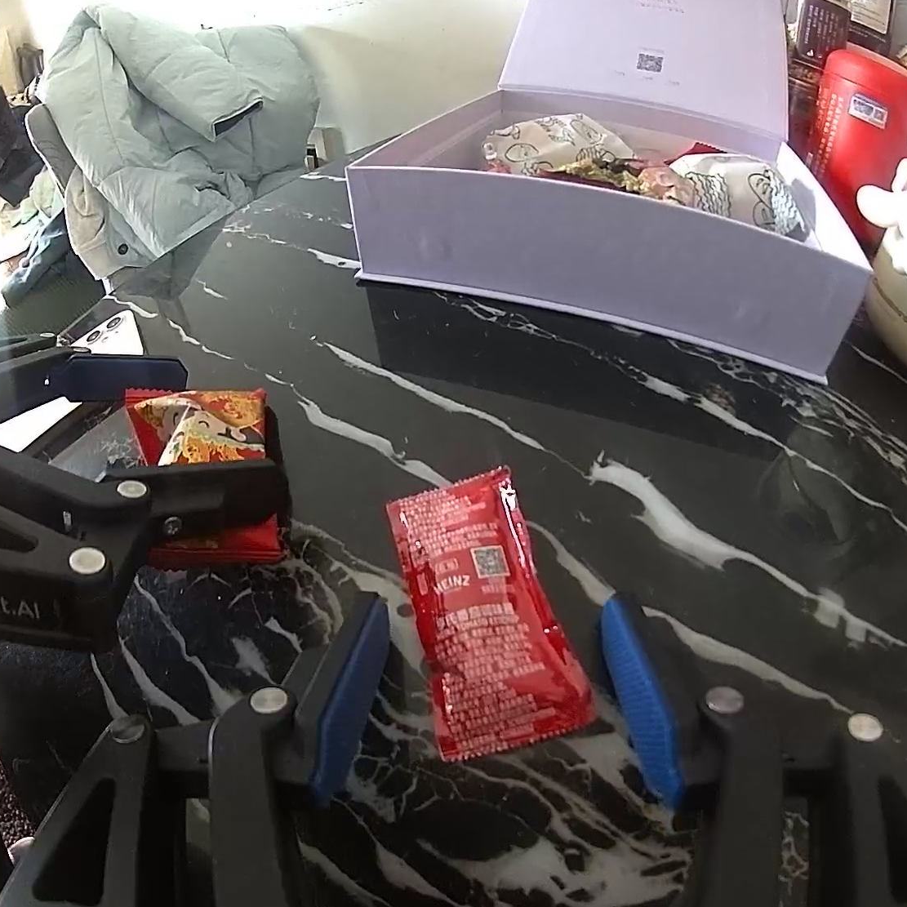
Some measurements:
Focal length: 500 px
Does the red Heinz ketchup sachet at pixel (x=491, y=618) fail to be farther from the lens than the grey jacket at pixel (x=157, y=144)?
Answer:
yes
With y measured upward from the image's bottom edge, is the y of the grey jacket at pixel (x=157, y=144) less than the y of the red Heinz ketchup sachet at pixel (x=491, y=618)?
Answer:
no
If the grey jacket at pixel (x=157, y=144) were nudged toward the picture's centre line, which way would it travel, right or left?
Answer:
right
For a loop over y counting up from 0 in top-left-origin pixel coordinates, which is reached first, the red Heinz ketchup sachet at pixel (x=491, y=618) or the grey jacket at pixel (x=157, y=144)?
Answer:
the grey jacket
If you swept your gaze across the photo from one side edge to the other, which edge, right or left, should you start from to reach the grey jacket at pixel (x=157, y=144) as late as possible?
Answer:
right
